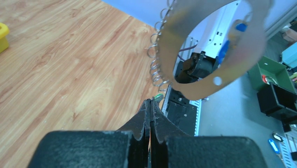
depth reading for the spot at (115, 82) ... 18.2 in
relative depth the spot at (222, 109) wrt the spot at (11, 137) ... 9.7 in
farther from viewpoint the spot at (113, 66) vs the spot at (32, 110) ... the spot at (113, 66)
d(the spot at (38, 98), the spot at (205, 124)) ... 18.6 in
estimated depth of the spot at (38, 98) ... 14.3 in
